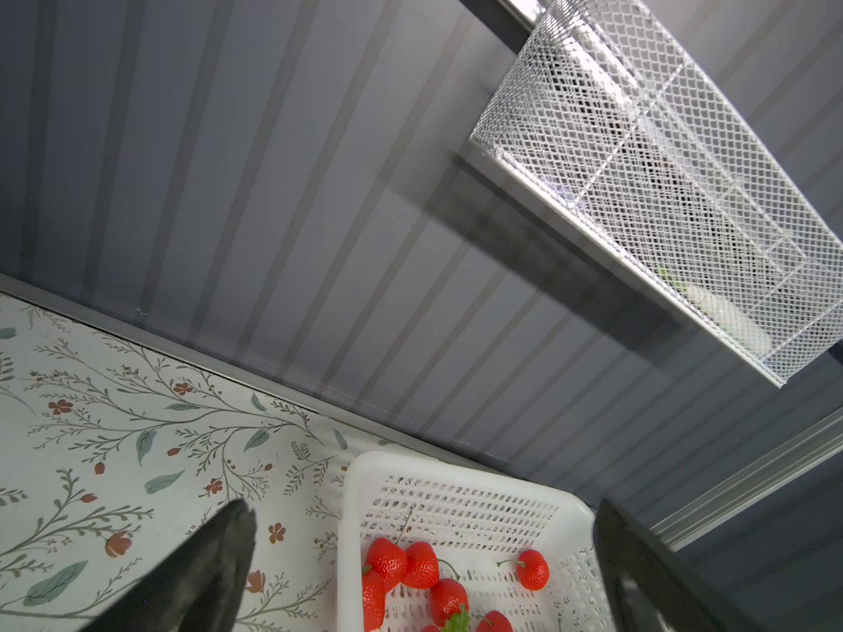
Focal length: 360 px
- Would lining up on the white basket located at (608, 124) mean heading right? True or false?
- True
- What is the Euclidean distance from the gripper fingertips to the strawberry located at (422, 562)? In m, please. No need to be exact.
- 0.30 m
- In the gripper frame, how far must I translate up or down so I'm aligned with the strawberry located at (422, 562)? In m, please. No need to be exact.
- 0.27 m down
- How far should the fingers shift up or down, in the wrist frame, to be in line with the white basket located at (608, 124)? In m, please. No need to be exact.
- 0.09 m up
